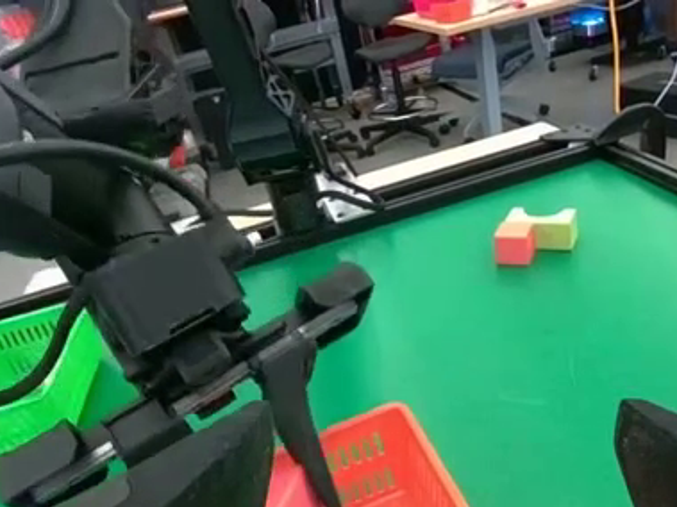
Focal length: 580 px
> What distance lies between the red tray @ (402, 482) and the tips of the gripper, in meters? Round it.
0.23 m.
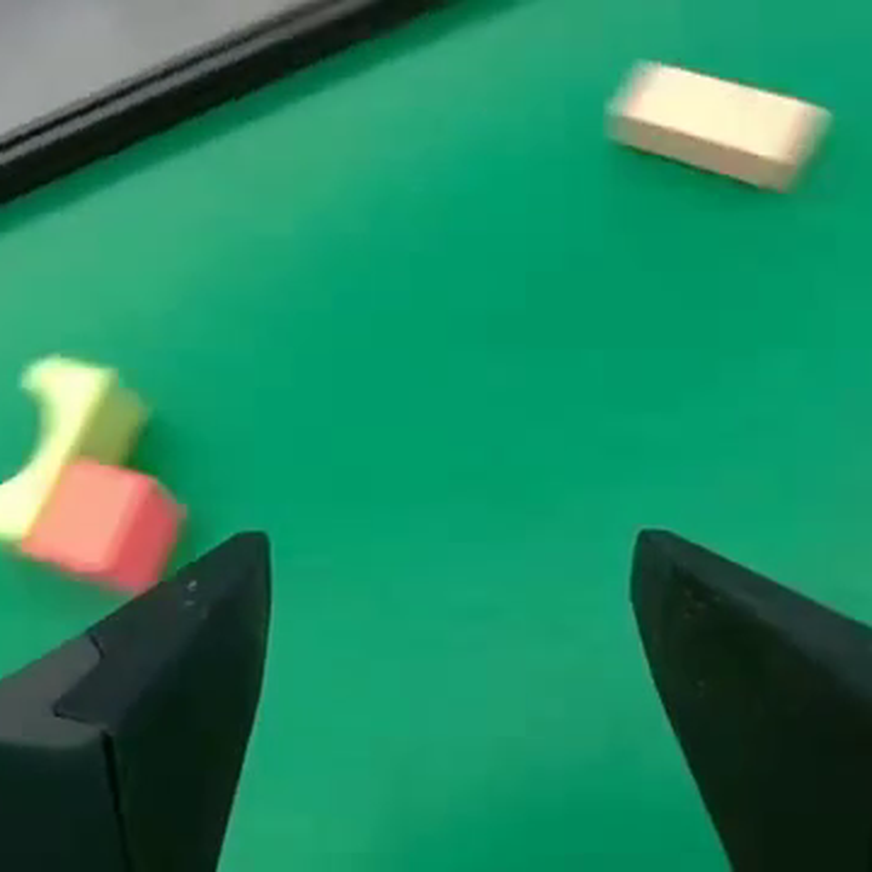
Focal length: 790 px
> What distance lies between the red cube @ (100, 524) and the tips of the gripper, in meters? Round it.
0.16 m.
